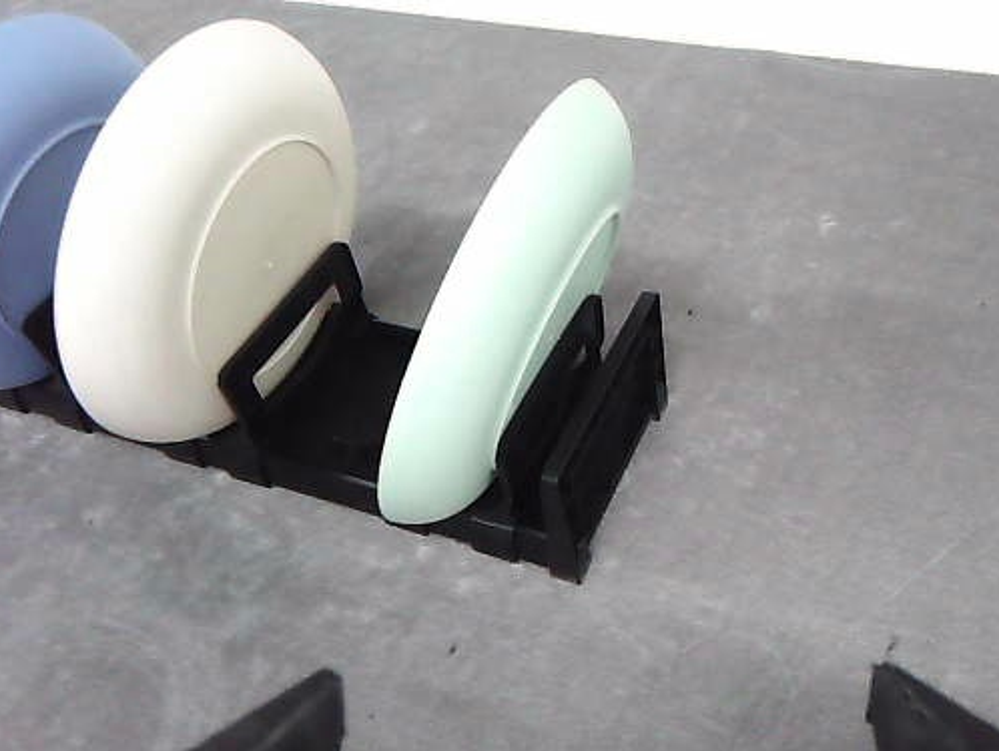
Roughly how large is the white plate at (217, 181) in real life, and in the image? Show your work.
Actual size ≈ 18.2 cm
Edge pixels: (84, 404), (307, 53)
Size in the image = √((307 - 84)² + (404 - 53)²) = 416 px
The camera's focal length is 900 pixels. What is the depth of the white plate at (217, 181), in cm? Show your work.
Distance = focal length × actual size / size in the image = 900 × 18.2 / 416 = 39.4 cm
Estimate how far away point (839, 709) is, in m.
0.38
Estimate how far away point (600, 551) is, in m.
0.43
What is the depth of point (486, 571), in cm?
43.3
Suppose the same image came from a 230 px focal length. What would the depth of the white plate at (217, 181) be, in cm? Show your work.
Distance = focal length × actual size / size in the image = 230 × 18.2 / 416 = 10.1 cm
